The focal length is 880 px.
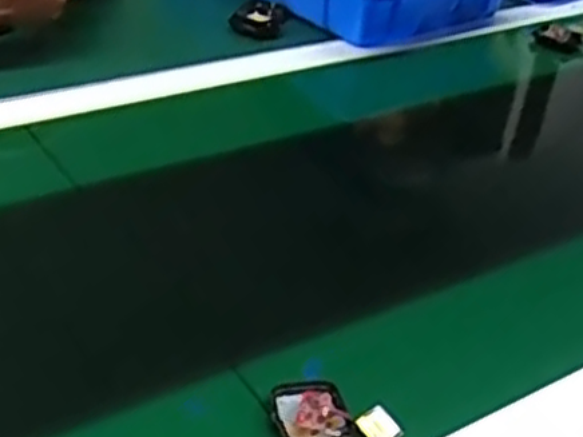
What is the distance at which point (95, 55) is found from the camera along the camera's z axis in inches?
31.87

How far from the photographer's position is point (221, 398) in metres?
0.453

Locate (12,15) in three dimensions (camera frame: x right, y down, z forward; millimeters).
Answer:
(-237, -172, 732)

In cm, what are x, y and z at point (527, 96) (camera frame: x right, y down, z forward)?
(64.0, -33.1, 243.3)

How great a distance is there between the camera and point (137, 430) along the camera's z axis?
16.63 inches

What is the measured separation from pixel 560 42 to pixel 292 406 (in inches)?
24.91

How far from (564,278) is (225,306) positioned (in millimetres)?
1099

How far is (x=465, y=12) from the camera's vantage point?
0.942 metres

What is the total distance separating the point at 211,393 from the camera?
1.490ft

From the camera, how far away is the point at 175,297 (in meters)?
1.608

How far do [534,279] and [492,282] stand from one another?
3.9 cm

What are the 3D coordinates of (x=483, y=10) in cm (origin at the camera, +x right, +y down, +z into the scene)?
(20.6, -22.5, 96.0)

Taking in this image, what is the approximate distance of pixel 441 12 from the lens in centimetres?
91.2

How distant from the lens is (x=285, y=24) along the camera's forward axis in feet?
2.916

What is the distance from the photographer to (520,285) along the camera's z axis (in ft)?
1.899

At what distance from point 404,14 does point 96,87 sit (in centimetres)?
32.1

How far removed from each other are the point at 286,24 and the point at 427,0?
14.1cm
